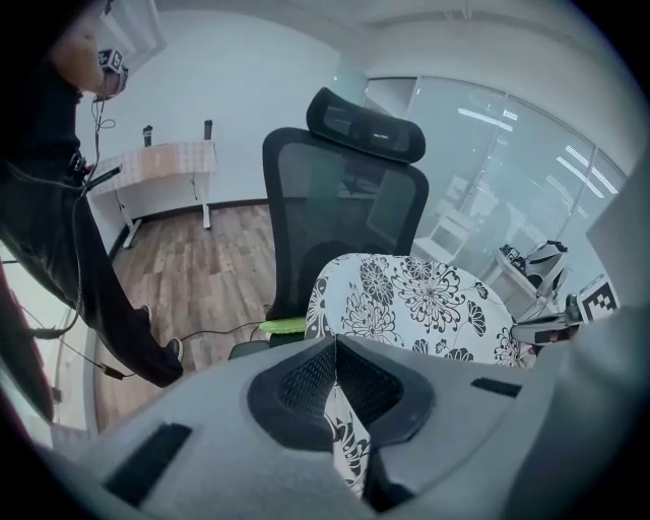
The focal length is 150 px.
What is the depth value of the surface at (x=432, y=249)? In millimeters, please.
1329
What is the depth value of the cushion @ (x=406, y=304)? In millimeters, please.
241
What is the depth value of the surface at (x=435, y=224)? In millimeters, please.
1621
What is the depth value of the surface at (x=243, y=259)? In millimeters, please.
1220
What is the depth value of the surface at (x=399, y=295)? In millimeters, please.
244
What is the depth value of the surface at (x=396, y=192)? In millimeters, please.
425
